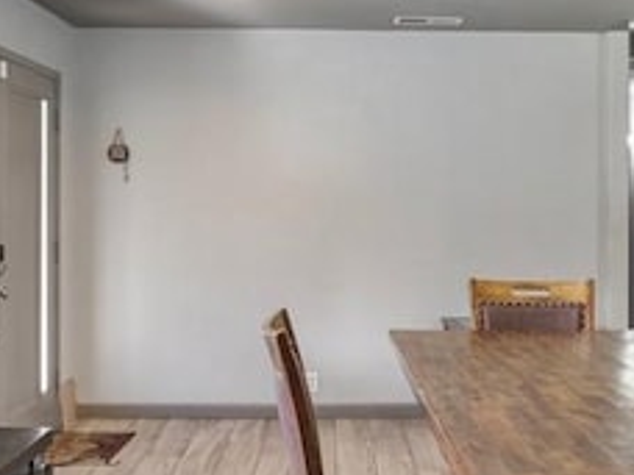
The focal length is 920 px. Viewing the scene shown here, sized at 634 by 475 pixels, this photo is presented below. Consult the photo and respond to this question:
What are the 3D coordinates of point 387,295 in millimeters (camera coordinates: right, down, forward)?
(434, 349, 5553)

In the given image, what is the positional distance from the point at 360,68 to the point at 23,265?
2243 mm

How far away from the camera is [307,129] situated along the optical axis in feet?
18.1

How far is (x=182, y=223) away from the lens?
18.2 feet

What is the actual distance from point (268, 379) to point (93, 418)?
3.49 ft

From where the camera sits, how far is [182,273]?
5568 millimetres

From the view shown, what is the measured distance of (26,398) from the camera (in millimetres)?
4794

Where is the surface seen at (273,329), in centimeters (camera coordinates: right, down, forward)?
(-9, 19, 192)

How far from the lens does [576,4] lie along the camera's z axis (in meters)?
4.66

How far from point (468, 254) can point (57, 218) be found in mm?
2424

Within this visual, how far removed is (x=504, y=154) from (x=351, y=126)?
0.95 m

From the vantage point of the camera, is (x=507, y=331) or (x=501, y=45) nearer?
(x=507, y=331)

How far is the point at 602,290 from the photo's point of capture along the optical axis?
5531 mm

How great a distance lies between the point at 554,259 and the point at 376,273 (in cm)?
108

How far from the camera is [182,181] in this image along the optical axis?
18.2 feet

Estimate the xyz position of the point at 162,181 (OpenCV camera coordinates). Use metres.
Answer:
(-0.92, -0.34, 5.54)

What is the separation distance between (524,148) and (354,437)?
2002 millimetres

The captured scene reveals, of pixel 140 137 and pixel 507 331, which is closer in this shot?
pixel 507 331

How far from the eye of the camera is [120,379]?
219 inches

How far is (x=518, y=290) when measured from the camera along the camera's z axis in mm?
3450

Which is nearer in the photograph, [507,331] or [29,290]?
[507,331]
